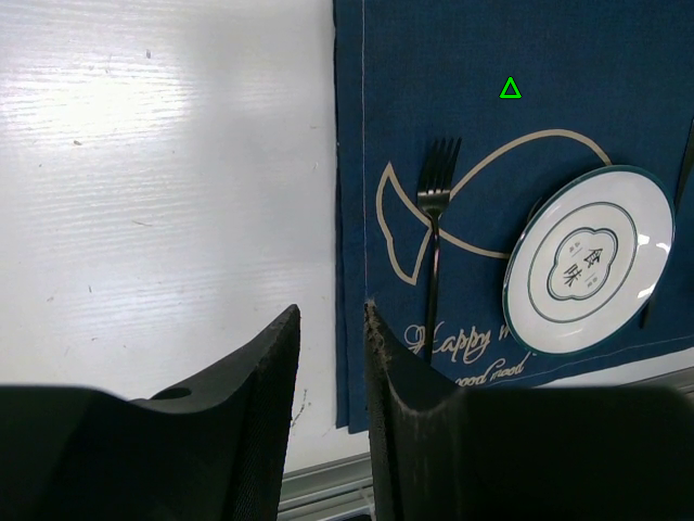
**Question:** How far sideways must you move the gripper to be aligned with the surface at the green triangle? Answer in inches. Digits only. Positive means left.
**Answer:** -4.7

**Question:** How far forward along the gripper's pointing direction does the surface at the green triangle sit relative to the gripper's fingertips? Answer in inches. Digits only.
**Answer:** 8.1

